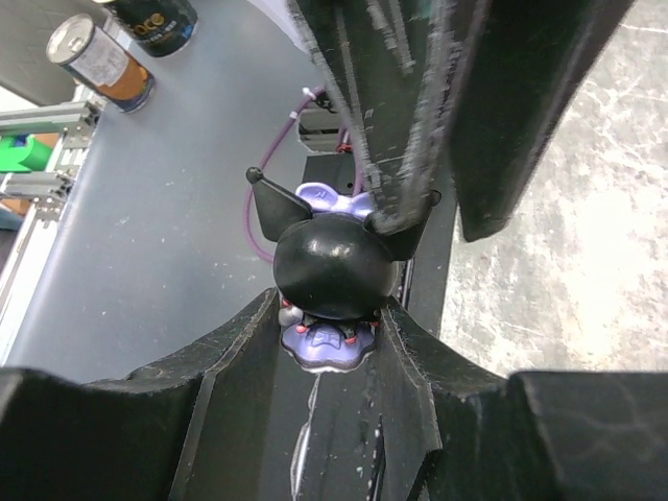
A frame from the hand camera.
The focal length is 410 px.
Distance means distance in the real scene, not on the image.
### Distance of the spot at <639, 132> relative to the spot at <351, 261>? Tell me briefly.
roughly 35.8 centimetres

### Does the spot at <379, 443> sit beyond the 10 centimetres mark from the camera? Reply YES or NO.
YES

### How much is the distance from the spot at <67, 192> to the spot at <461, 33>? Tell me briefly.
Straight line: 66.8 centimetres.

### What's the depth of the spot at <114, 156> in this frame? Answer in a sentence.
It's roughly 58.1 centimetres from the lens.

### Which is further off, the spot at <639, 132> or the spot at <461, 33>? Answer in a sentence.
The spot at <639, 132> is the more distant one.

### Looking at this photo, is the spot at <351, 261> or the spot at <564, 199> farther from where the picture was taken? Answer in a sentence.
The spot at <564, 199> is deeper.

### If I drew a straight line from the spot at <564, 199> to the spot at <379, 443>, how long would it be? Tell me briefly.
Around 25.9 centimetres.

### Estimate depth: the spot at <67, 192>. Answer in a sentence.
The camera is 59.3 centimetres from the spot at <67, 192>.

